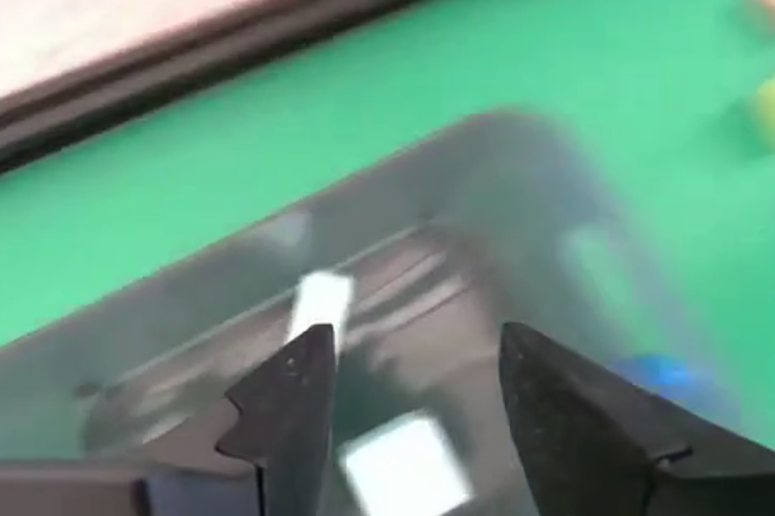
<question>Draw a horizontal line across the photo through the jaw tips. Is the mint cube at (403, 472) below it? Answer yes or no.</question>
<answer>Yes.</answer>
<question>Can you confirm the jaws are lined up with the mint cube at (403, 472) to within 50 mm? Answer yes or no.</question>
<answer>No.</answer>
